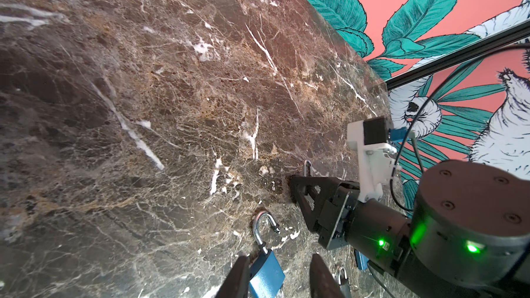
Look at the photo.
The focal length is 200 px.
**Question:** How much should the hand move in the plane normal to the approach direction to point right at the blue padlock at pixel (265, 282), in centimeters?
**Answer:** 1.0cm to the left / 13.8cm down.

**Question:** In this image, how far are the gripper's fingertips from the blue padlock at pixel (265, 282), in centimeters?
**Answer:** 15.9cm.

